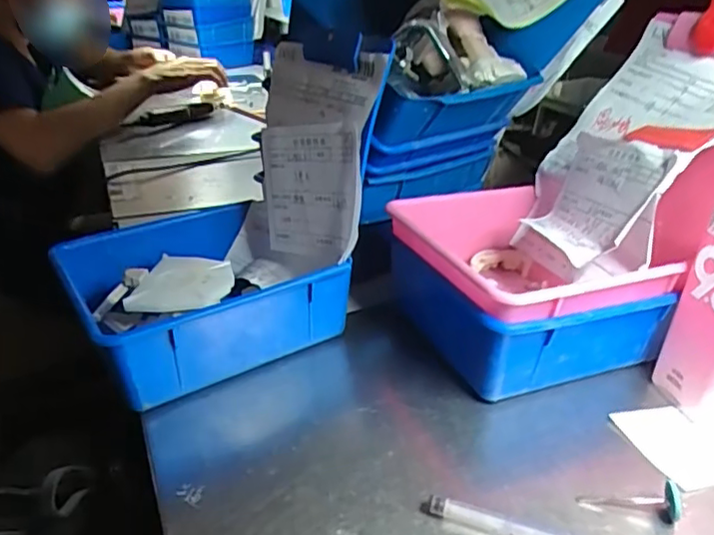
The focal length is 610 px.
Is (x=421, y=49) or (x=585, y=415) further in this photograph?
(x=421, y=49)

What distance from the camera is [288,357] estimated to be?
42.5 centimetres

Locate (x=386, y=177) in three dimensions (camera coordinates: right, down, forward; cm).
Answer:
(2.4, -7.3, 49.0)

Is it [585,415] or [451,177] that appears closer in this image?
[585,415]

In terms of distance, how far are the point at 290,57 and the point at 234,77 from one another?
84.2cm

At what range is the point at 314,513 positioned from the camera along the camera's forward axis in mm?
311

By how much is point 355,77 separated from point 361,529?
284mm

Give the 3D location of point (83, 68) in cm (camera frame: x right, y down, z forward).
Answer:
(-55.4, -40.3, 123.4)

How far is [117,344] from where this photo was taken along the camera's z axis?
1.102 feet

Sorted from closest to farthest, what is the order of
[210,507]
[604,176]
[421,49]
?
[210,507] < [604,176] < [421,49]

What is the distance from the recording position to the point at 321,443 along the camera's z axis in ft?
1.170

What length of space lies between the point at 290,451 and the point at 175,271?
0.165 metres

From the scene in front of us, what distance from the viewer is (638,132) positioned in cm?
43.9

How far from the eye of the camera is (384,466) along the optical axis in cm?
33.8

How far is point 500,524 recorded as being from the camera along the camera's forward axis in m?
0.299

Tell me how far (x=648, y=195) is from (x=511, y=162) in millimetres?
425

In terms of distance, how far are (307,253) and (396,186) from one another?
0.102 meters

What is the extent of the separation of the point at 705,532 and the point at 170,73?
94.3cm

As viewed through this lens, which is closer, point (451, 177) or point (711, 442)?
point (711, 442)

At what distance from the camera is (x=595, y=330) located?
381 millimetres

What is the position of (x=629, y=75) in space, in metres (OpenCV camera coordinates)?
(0.210, -0.148, 0.469)

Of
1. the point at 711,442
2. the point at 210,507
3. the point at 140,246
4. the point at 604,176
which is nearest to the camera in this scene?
the point at 210,507

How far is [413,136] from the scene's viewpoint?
475mm
